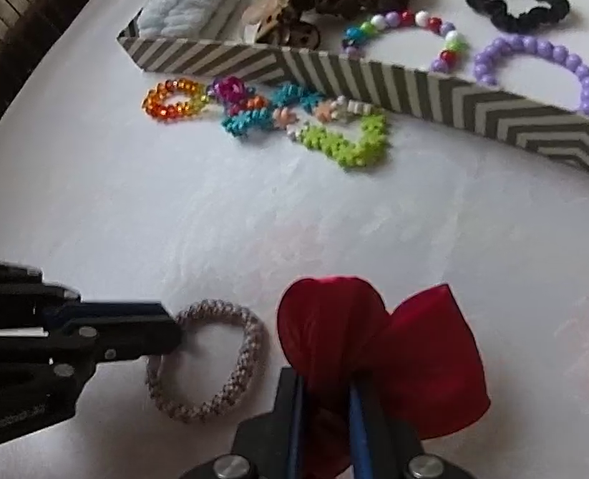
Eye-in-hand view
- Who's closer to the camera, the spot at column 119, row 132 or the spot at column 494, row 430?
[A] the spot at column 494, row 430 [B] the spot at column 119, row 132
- A
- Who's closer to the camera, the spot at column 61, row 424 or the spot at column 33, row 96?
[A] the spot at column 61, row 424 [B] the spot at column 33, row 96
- A
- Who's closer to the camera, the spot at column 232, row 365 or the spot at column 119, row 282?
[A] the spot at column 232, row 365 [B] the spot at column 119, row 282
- A
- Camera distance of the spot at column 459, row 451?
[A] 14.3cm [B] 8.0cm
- A
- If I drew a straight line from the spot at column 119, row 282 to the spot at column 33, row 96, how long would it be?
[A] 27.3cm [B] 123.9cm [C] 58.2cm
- A
